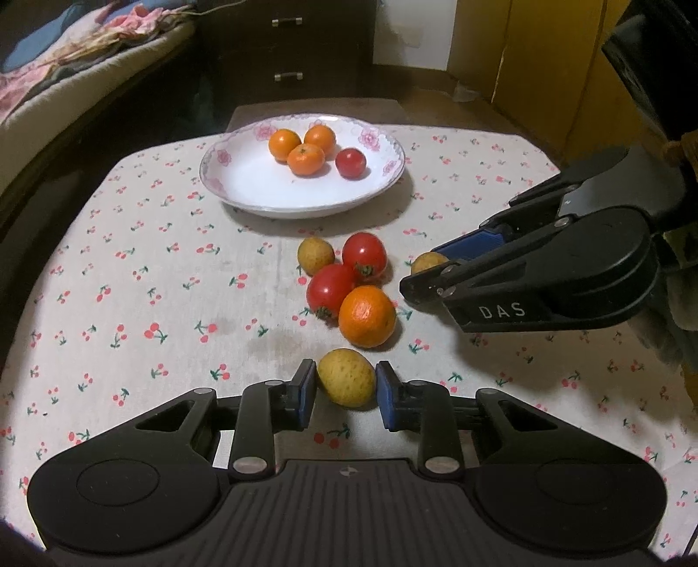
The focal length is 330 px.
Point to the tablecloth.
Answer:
(131, 271)

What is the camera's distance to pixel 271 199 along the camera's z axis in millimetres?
263

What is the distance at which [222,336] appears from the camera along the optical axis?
0.620 feet

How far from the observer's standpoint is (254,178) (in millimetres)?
283

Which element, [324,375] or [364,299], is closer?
[324,375]

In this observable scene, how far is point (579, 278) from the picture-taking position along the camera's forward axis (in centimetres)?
7.5

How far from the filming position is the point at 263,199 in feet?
0.861

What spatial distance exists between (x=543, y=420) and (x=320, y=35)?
3.614 feet

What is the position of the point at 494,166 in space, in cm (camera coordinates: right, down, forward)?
(16.9, -14.7, 33.1)

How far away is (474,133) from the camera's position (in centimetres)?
37.6

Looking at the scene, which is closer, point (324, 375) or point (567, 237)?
point (567, 237)

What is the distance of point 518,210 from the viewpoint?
0.161 metres

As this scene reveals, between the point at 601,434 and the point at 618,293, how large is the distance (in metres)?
0.154

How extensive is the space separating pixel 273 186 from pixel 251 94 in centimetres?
87.4

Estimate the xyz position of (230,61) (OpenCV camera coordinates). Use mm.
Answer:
(-371, -733, 788)

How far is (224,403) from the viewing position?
9.8 centimetres

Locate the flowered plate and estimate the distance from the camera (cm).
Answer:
(244, 192), 26.6 cm

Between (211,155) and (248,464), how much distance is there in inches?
11.23

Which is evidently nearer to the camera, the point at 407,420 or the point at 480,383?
the point at 407,420
